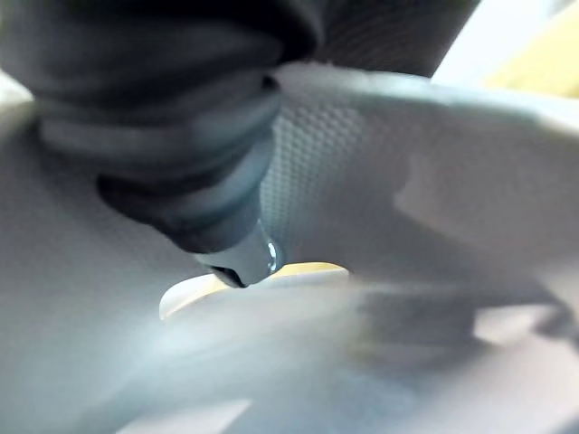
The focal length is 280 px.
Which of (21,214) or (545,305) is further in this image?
(545,305)

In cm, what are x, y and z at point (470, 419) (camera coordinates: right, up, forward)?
(5.9, -5.7, 8.6)

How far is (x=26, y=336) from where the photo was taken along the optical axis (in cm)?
7.4

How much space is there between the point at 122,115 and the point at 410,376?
0.106 m

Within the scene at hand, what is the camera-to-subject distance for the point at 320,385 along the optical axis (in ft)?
0.312

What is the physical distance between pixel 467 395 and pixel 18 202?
0.131 metres

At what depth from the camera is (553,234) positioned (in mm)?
77

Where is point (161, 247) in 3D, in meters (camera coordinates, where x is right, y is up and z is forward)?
(-0.034, -0.005, 0.086)

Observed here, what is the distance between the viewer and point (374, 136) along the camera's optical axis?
64 mm

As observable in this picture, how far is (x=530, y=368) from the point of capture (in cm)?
8.4

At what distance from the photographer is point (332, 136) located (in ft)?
0.214

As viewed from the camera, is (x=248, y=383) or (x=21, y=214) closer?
(x=21, y=214)

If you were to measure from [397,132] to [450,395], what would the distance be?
0.260 feet

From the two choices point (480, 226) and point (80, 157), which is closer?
point (80, 157)

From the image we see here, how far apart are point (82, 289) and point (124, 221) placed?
0.080 ft

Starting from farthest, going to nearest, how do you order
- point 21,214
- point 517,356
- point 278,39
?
point 517,356
point 21,214
point 278,39

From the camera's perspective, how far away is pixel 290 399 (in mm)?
92

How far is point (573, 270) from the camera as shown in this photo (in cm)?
7.9

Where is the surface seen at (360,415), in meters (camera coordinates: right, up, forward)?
(0.027, -0.058, 0.090)

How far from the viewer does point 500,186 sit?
7.3 centimetres

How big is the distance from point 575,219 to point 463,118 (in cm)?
4.2

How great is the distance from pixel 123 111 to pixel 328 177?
0.160ft

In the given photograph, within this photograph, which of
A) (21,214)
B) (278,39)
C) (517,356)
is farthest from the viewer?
(517,356)
